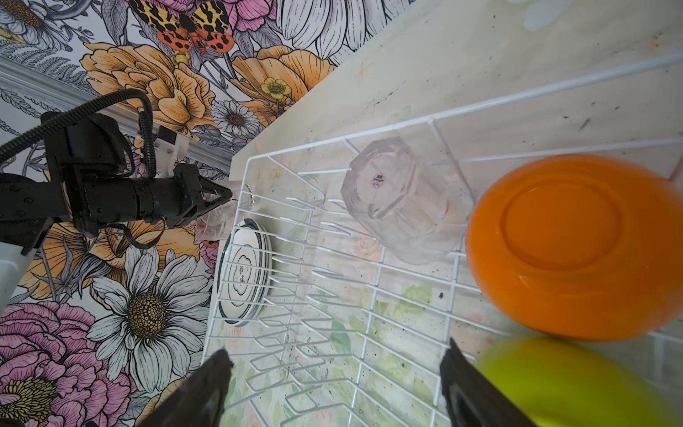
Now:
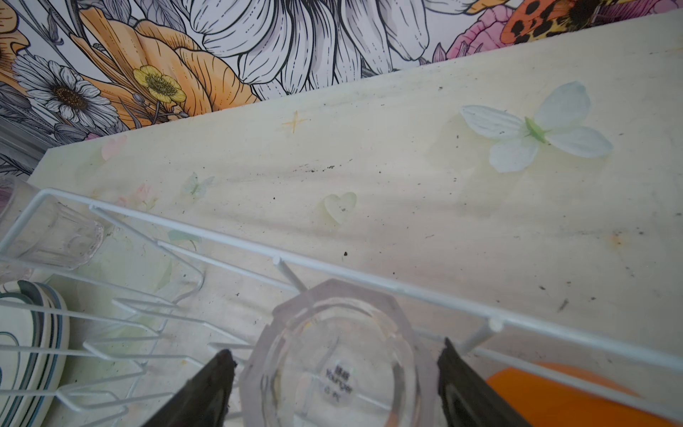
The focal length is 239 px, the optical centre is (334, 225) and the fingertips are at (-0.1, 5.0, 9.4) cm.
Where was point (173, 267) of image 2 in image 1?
[307, 196]
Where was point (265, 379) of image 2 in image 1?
[351, 190]
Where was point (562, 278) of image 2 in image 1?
[587, 102]
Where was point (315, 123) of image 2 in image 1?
[376, 64]
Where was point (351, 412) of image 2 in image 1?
[386, 186]
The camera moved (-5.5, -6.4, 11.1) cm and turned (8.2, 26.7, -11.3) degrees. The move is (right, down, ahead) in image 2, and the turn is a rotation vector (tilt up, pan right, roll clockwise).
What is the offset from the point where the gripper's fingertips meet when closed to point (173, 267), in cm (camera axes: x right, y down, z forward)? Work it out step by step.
Same point in image 1: (307, 196)
Lens distortion: small, but non-square pixels can throw off triangulation
Depth ≈ 26.4 cm
Right of the camera ≈ -17.8 cm
Down from the camera ≈ 4.2 cm
Offset = (right, down, depth) - fingertips = (-17.8, 4.2, 26.4) - (-0.1, 5.0, 9.4) = (-17.7, -0.8, 17.0) cm
Is that point where the fingertips would close? no
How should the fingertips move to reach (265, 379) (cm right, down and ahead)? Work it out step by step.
Same point in image 1: (351, 190)
Lens distortion: small, but non-square pixels can throw off triangulation
Depth ≈ 8.4 cm
Right of the camera ≈ -2.4 cm
Down from the camera ≈ 5.1 cm
Offset = (right, down, depth) - fingertips = (-2.4, 5.1, 8.4) - (-0.1, 5.0, 9.4) = (-2.3, 0.1, -1.0) cm
Is that point where the fingertips would close? maybe
